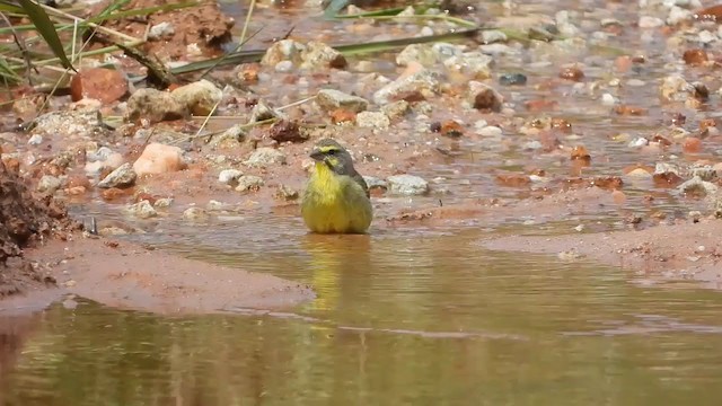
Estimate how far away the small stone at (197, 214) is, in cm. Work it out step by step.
Opposite edges: (182, 213), (209, 215)
Actual size ≈ 13.4 cm
Apparent size = √((209 - 182)² + (215 - 213)²) = 27 px
Focal length ≈ 1680 px
Distance = focal length · actual size / apparent size = 1680 · 13.4 / 27 = 833.8 cm
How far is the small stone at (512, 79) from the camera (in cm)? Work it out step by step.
Opposite edges: (498, 79), (527, 78)
Actual size ≈ 21.0 cm
Apparent size = √((527 - 498)² + (79 - 78)²) = 29 px
Distance = focal length · actual size / apparent size = 1680 · 21.0 / 29 = 1216.6 cm
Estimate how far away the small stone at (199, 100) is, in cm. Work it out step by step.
Opposite edges: (170, 94), (223, 94)
Actual size ≈ 33.7 cm
Apparent size = 223 - 170 = 53 px
Distance = focal length · actual size / apparent size = 1680 · 33.7 / 53 = 1068.2 cm
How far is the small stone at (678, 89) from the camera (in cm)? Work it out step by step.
Opposite edges: (658, 88), (694, 88)
Actual size ≈ 24.7 cm
Apparent size = 694 - 658 = 36 px
Distance = focal length · actual size / apparent size = 1680 · 24.7 / 36 = 1152.7 cm
